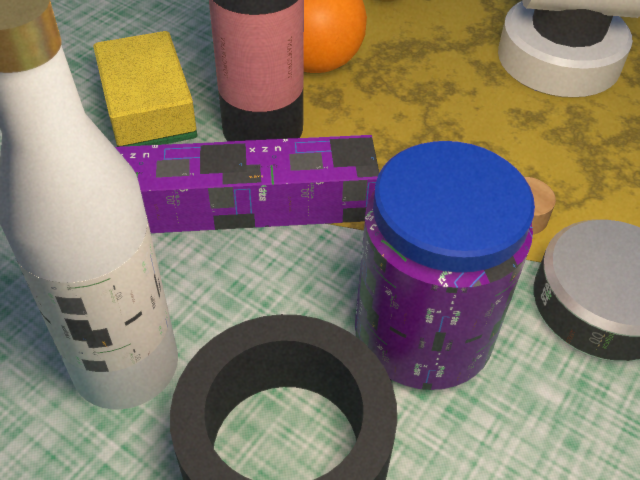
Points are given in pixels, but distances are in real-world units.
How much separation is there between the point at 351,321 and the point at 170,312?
4.28 inches

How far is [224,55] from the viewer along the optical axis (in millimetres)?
487

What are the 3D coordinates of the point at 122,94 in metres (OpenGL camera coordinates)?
(-0.138, 0.102, -0.529)

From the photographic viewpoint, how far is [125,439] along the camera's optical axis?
15.80 inches

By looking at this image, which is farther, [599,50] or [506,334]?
[599,50]

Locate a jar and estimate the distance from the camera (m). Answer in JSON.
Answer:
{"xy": [441, 261], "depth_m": 0.338}

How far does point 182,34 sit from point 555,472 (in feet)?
1.472

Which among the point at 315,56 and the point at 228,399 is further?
the point at 315,56

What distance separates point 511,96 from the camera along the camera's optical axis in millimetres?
590

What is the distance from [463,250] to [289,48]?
21.3cm

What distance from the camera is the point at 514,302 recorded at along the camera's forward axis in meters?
0.464

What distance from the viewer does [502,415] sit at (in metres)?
0.415

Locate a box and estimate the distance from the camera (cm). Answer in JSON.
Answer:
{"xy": [254, 182], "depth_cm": 46.8}

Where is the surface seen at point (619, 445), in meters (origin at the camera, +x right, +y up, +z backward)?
(0.160, -0.110, -0.405)

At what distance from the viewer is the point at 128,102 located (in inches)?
20.60

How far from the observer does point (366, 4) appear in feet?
2.194

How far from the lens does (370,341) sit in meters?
0.414

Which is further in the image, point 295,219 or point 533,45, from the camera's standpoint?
point 533,45

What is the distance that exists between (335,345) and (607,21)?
35.0cm
